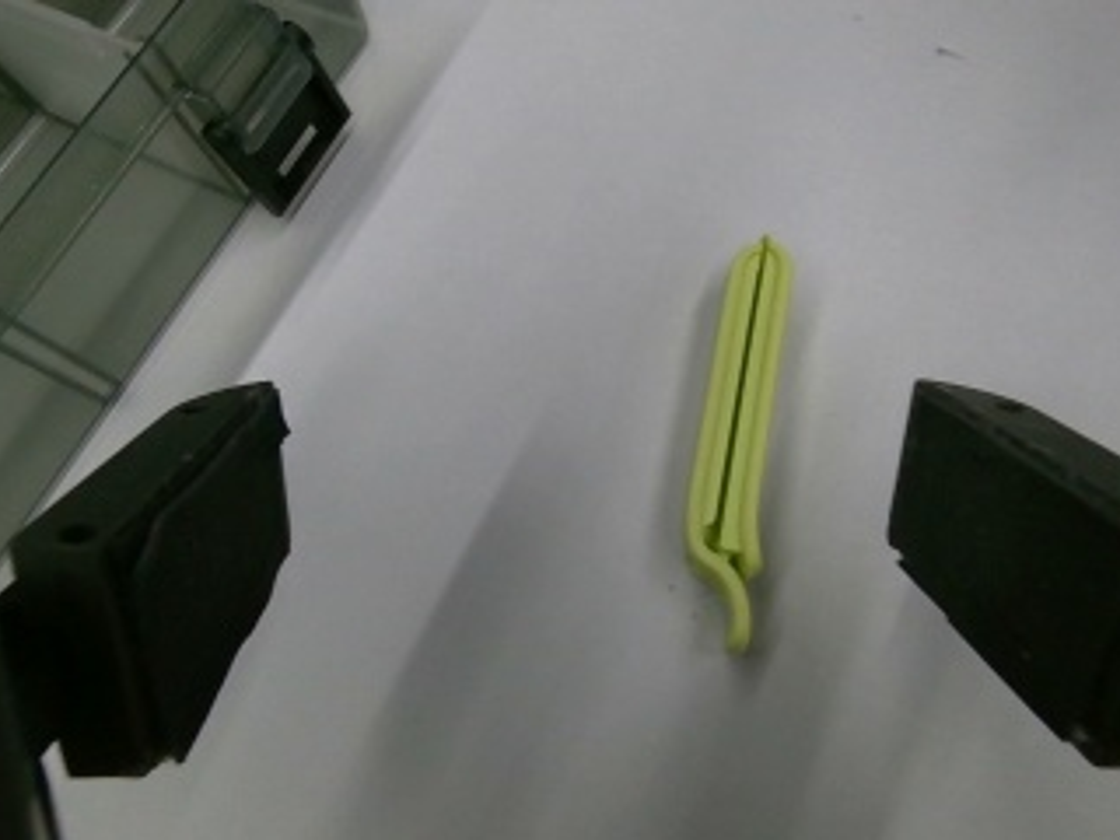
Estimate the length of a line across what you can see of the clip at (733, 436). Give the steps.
Actual size ≈ 5.9 cm
Edge pixels: (717, 594), (753, 242)
Apparent size = √((753 - 717)² + (594 - 242)²) = 354 px
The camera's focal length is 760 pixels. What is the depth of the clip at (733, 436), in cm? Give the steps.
Depth = focal length · actual size / apparent size = 760 · 5.9 / 354 = 12.7 cm
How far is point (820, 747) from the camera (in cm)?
11.3
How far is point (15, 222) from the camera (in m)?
0.11
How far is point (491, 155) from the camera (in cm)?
15.5
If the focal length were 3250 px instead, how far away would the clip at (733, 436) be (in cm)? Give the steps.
Depth = focal length · actual size / apparent size = 3250 · 5.9 / 354 = 54.2 cm
